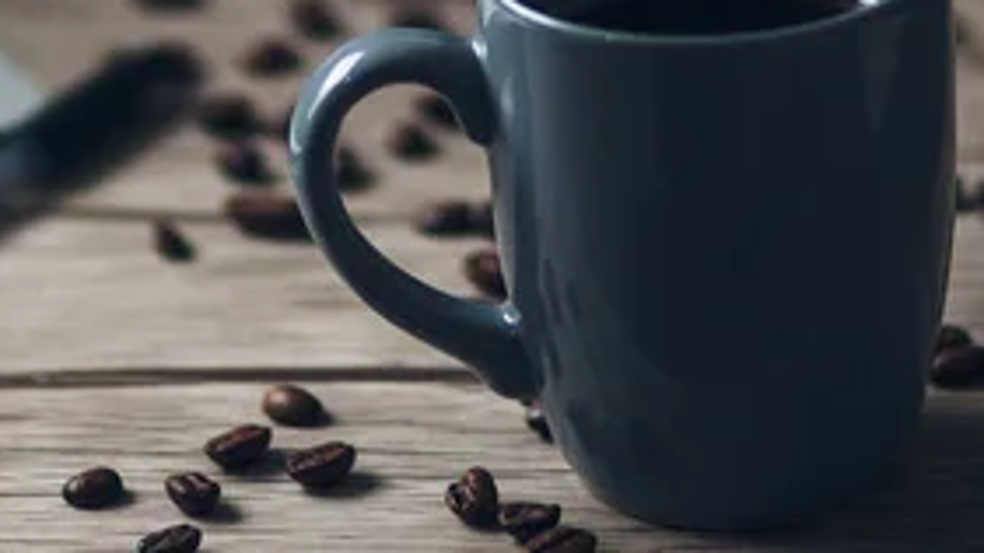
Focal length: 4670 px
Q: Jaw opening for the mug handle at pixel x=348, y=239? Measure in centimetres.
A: Probably around 3.3 centimeters.
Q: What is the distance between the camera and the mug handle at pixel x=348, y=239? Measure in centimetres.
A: Its depth is about 77.3 centimeters.
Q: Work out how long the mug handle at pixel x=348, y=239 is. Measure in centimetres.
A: 6.2 centimeters.
